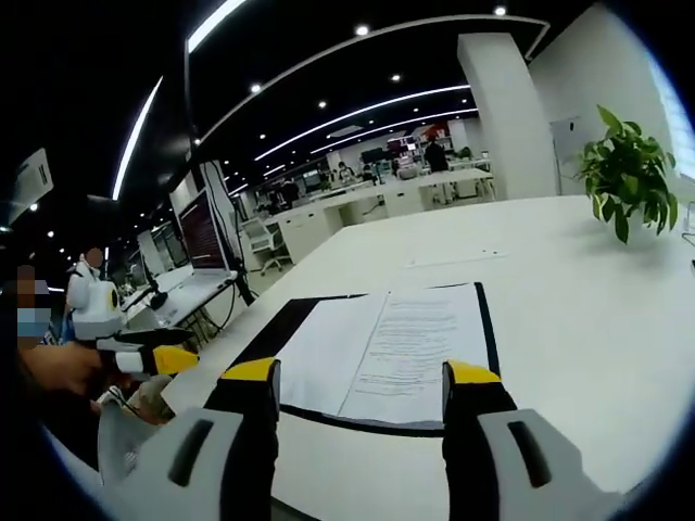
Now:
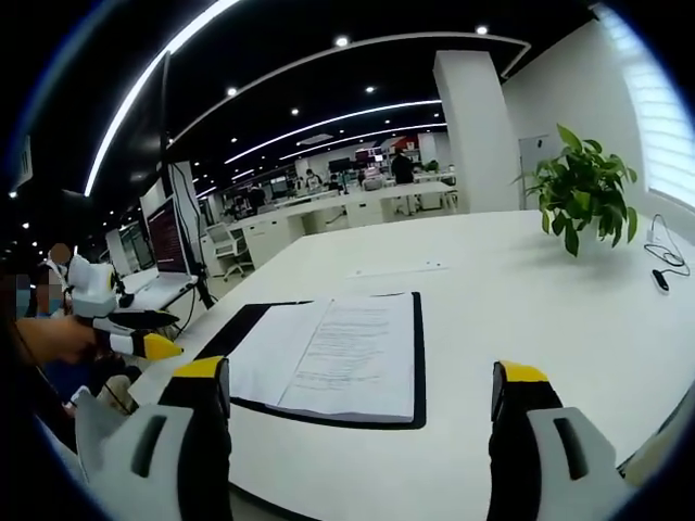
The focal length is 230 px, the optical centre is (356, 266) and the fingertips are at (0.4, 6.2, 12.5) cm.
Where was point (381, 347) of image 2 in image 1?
[451, 345]
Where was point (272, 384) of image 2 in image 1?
[329, 390]
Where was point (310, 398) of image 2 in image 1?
[376, 406]
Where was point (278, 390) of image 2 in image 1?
[338, 396]
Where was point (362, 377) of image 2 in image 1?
[434, 379]
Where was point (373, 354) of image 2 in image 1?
[443, 352]
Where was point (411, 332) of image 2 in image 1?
[480, 327]
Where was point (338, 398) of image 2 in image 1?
[410, 405]
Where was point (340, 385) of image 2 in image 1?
[411, 390]
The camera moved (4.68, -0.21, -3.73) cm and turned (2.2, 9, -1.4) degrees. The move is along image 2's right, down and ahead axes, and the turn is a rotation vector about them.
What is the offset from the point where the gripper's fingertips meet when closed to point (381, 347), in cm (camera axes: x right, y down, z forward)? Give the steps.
Same point in image 1: (451, 345)
Lens distortion: too large to triangulate
Estimated depth ≈ 34.8 cm
Right of the camera ≈ 4.0 cm
Down from the camera ≈ 13.0 cm
Offset = (right, down, depth) − fingertips = (4.0, 13.0, 34.8) − (0.4, 6.2, 12.5) = (3.6, 6.8, 22.3) cm
Is that point where the fingertips would close? no
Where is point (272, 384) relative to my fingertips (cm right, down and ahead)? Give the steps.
Same point in image 1: (329, 390)
Lens distortion: too large to triangulate
Estimated depth ≈ 31.0 cm
Right of the camera ≈ -13.4 cm
Down from the camera ≈ 18.8 cm
Offset = (right, down, depth) − fingertips = (-13.4, 18.8, 31.0) − (0.4, 6.2, 12.5) = (-13.8, 12.6, 18.5) cm
Is that point where the fingertips would close? no
